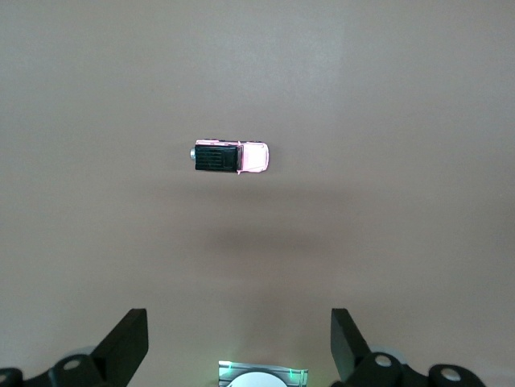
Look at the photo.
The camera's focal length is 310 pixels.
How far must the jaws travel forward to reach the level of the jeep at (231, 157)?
363 mm
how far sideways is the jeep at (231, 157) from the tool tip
left 38 mm
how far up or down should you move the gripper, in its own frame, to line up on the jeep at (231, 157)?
up 96 mm
